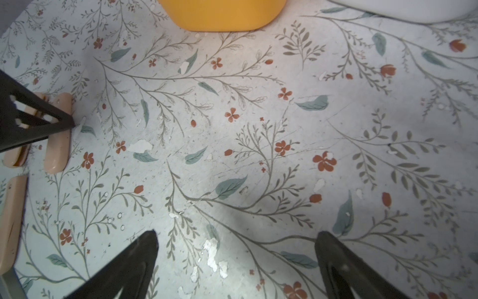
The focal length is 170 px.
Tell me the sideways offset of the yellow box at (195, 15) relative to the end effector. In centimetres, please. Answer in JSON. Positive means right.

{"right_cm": -4.5}

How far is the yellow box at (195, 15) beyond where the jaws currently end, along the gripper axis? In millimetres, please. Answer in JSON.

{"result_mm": 149}

